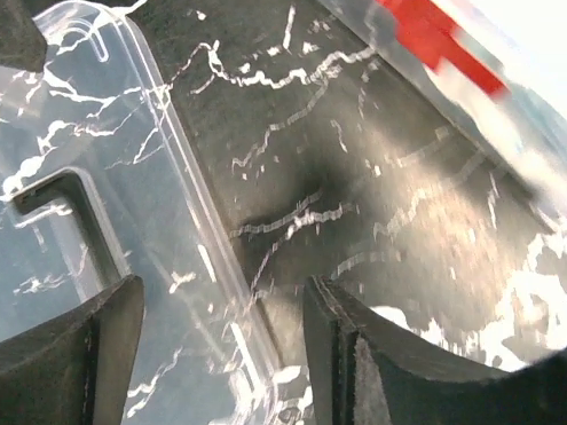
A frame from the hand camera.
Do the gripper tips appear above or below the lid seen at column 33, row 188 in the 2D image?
below
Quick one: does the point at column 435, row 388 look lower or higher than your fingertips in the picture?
lower
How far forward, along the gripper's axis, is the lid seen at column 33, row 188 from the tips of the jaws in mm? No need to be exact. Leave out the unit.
70
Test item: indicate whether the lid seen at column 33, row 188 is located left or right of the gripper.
left
